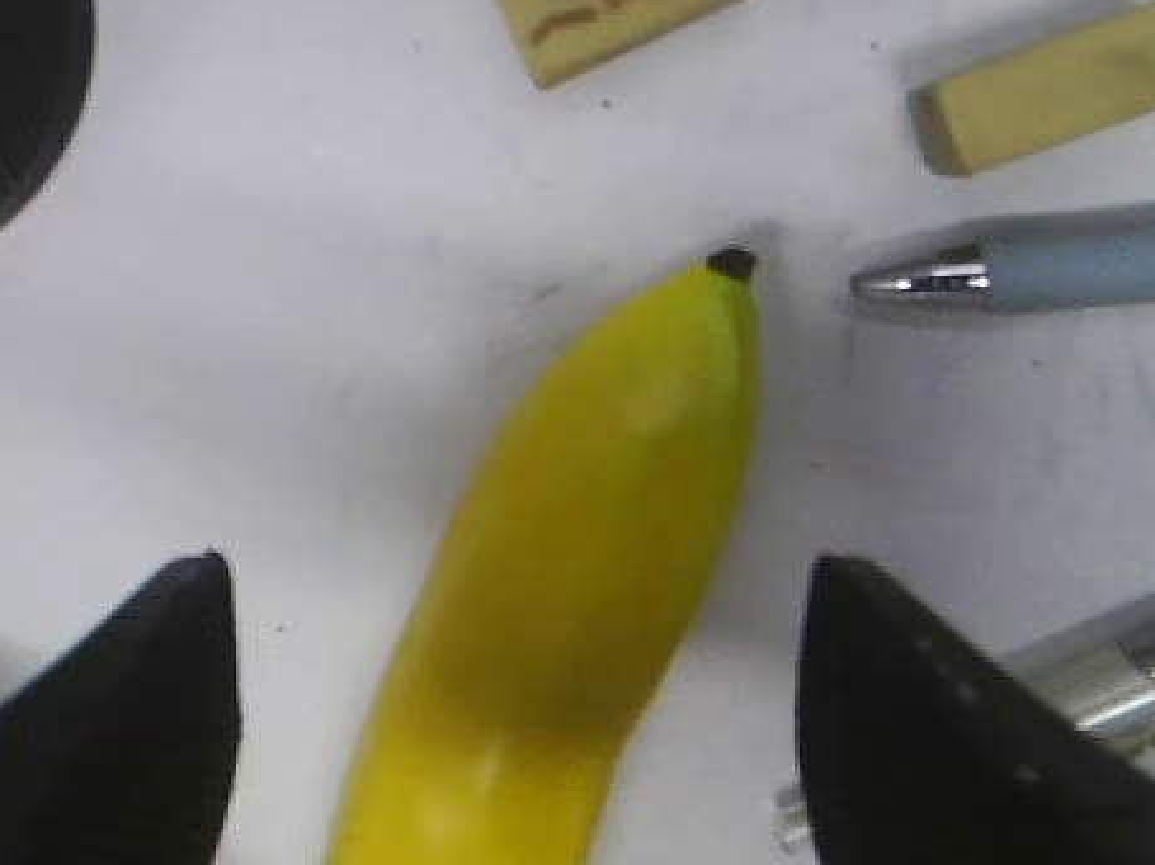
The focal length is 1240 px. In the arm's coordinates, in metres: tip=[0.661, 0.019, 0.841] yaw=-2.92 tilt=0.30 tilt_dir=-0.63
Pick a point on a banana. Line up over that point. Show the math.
Banana: at (597, 508)
Going straight down, the gripper lands at: (576, 537)
Offset right in the picture ≈ 0.003 m
Offset up in the picture ≈ 0.004 m
Picture right, in the arm's axes = (cos(yaw), sin(yaw)) = (cos(-2.92), sin(-2.92)) = (-0.976, -0.220)
Picture up, in the arm's axes = (-sin(yaw), cos(yaw)) = (0.220, -0.976)
Move = offset right * picture right + offset up * picture up = 0.003 * (-0.976, -0.220) + 0.004 * (0.220, -0.976) = (-0.002, -0.005) m
New position = tip + move = (0.661, 0.019) + (-0.002, -0.005) = (0.659, 0.014) m
Length of the move = sqrt((-0.002)^2 + (-0.005)^2) = 0.005 m
Lined up before the move (within 0.02 m)? 0.005 < 0.02, so yes
